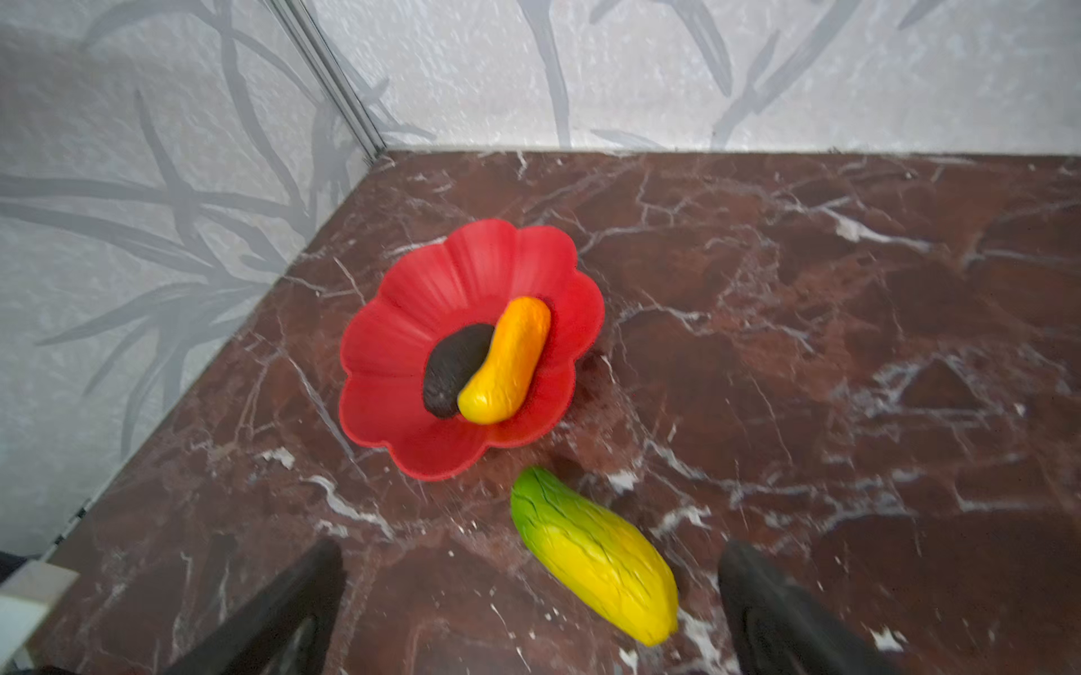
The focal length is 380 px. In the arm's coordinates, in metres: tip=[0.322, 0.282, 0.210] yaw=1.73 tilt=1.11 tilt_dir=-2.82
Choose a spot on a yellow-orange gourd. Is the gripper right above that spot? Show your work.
Yellow-orange gourd: pixel (493, 395)
Spot straight below the gripper: (605, 598)
Error right in the picture ≈ -0.072 m
Error up in the picture ≈ 0.130 m
Picture right, in the arm's axes = (cos(yaw), sin(yaw)) = (cos(1.73), sin(1.73)) = (-0.159, 0.987)
Picture up, in the arm's axes = (-sin(yaw), cos(yaw)) = (-0.987, -0.159)
Move = error right * picture right + error up * picture up = -0.072 * (-0.159, 0.987) + 0.130 * (-0.987, -0.159) = (-0.117, -0.092) m
New position = tip + move = (0.322, 0.282) + (-0.117, -0.092) = (0.205, 0.190) m
Distance to move = sqrt((-0.117)^2 + (-0.092)^2) = 0.149 m
Lined up (within 0.02 m)? 0.149 >= 0.02, so no
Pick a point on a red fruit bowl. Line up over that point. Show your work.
Red fruit bowl: pixel (452, 284)
Spot straight below the gripper: (605, 598)
Error right in the picture ≈ -0.136 m
Error up in the picture ≈ 0.280 m
Picture right, in the arm's axes = (cos(yaw), sin(yaw)) = (cos(1.73), sin(1.73)) = (-0.159, 0.987)
Picture up, in the arm's axes = (-sin(yaw), cos(yaw)) = (-0.987, -0.159)
Move = error right * picture right + error up * picture up = -0.136 * (-0.159, 0.987) + 0.280 * (-0.987, -0.159) = (-0.255, -0.179) m
New position = tip + move = (0.322, 0.282) + (-0.255, -0.179) = (0.067, 0.103) m
Distance to move = sqrt((-0.255)^2 + (-0.179)^2) = 0.312 m
Already lined up (within 0.02 m)? 0.312 >= 0.02, so no
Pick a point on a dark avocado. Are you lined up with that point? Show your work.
Dark avocado: pixel (456, 359)
Spot straight below the gripper: (605, 598)
Error right in the picture ≈ -0.105 m
Error up in the picture ≈ 0.165 m
Picture right, in the arm's axes = (cos(yaw), sin(yaw)) = (cos(1.73), sin(1.73)) = (-0.159, 0.987)
Picture up, in the arm's axes = (-sin(yaw), cos(yaw)) = (-0.987, -0.159)
Move = error right * picture right + error up * picture up = -0.105 * (-0.159, 0.987) + 0.165 * (-0.987, -0.159) = (-0.146, -0.130) m
New position = tip + move = (0.322, 0.282) + (-0.146, -0.130) = (0.176, 0.152) m
Distance to move = sqrt((-0.146)^2 + (-0.130)^2) = 0.195 m
Lined up (within 0.02 m)? 0.195 >= 0.02, so no
